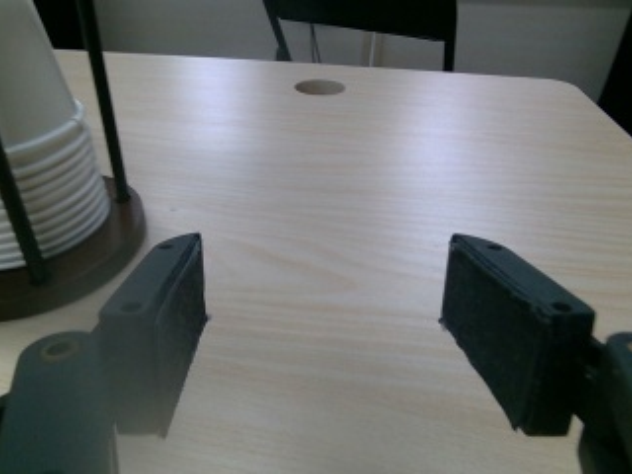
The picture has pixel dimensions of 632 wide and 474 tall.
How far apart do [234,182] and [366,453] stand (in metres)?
0.178

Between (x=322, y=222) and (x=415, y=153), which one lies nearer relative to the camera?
(x=322, y=222)

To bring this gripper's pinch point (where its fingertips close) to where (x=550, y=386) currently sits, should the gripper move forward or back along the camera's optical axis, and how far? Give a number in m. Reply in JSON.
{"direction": "back", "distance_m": 0.040}

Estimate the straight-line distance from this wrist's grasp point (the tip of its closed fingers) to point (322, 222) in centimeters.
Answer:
12.1

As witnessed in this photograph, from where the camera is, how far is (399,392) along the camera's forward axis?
151 mm

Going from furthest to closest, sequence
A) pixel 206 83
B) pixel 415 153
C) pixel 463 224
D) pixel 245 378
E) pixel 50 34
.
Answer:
pixel 50 34, pixel 206 83, pixel 415 153, pixel 463 224, pixel 245 378

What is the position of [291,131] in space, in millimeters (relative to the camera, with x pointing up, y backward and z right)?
(81, -329, -19)

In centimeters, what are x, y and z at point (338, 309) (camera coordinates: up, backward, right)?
(-3.0, -18.1, 0.9)

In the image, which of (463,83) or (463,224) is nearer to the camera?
(463,224)

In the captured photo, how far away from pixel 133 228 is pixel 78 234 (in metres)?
0.025

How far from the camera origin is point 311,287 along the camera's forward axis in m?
0.191

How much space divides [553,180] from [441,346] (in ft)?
0.563

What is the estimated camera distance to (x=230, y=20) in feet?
4.803

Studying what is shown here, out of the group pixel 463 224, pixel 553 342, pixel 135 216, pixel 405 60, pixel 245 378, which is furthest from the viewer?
pixel 405 60

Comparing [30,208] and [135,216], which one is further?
[135,216]

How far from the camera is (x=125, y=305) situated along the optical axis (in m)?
0.068

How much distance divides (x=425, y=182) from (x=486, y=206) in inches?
1.53

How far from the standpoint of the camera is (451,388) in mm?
153

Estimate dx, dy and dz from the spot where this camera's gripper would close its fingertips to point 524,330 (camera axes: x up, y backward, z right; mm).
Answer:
(-10, 38, 34)

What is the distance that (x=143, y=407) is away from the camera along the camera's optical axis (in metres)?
0.070

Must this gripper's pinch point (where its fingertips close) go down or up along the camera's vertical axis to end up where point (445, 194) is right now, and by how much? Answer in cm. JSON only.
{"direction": "up", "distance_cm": 3.2}

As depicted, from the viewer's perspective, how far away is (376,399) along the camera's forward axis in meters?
0.147

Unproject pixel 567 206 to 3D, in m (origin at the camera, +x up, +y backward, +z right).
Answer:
(0.018, -0.256, 0.145)

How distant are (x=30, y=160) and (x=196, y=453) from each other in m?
0.125

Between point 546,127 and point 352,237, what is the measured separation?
23.0cm

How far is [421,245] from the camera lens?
0.719 feet

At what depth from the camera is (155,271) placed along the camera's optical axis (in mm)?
80
